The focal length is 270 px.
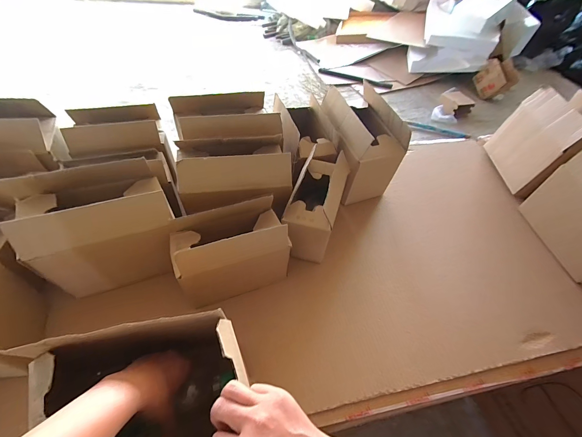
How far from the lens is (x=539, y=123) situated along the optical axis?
0.76 metres

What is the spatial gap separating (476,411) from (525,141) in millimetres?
1046

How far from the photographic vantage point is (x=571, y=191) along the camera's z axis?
0.63 meters

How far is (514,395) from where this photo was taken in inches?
38.61

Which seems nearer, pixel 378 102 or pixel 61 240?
pixel 61 240

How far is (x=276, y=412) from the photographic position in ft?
0.82

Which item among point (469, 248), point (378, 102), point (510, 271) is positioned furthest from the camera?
point (469, 248)

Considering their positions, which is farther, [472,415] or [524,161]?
[472,415]

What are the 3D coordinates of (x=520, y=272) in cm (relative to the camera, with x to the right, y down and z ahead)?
(65.5, 15.4, 77.7)

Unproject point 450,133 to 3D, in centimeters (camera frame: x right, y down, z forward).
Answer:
(143.4, -76.7, 244.8)

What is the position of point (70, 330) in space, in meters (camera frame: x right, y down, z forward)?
(-0.427, 0.216, 0.526)

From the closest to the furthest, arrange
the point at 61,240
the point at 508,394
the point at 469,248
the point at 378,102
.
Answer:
the point at 61,240 → the point at 378,102 → the point at 469,248 → the point at 508,394

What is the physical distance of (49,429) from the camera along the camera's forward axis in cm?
22.0

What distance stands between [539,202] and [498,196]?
0.324 ft

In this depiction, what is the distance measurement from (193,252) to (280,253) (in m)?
0.16

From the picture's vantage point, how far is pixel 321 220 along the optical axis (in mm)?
533

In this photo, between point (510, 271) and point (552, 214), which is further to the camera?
point (510, 271)

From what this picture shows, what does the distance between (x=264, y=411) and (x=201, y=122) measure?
1.749ft

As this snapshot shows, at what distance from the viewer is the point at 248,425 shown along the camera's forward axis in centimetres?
23.7

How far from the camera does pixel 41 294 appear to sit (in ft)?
1.61

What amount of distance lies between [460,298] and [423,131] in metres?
2.06

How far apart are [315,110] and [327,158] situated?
0.14 metres

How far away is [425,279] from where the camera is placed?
68.3 centimetres
